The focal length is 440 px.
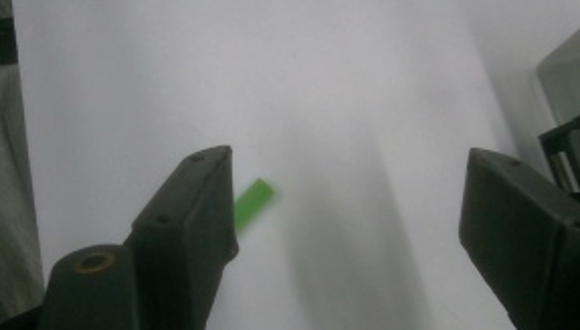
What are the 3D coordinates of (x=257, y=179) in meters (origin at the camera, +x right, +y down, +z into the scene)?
(-0.010, 0.004, 0.135)

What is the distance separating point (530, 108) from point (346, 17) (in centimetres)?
6.8

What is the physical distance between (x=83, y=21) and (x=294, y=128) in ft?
0.261

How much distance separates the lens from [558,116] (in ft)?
0.438

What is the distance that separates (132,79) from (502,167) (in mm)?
114

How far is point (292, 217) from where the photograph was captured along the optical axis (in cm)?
13.5

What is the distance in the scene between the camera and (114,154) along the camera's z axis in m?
0.140

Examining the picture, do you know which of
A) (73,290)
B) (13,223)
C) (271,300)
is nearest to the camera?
(73,290)

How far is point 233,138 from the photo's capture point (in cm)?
14.0

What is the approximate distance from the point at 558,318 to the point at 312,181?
3.15 inches

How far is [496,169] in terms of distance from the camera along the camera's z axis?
81 mm

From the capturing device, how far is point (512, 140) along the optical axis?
0.139 m

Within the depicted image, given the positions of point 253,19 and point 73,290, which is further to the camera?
point 253,19

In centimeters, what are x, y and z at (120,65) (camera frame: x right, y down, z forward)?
(-5.6, -3.3, 14.5)

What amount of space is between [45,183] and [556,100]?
16.1 centimetres

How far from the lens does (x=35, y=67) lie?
0.145 m

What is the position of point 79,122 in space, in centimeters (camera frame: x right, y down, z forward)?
(-6.7, -1.4, 14.2)

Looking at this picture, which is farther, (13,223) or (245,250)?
(13,223)

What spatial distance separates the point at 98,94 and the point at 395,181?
0.099 meters

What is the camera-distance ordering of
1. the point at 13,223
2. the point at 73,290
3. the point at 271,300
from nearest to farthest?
the point at 73,290 → the point at 271,300 → the point at 13,223

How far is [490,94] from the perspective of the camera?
0.464 feet

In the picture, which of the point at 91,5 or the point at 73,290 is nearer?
the point at 73,290

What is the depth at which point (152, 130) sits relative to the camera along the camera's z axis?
0.462 feet
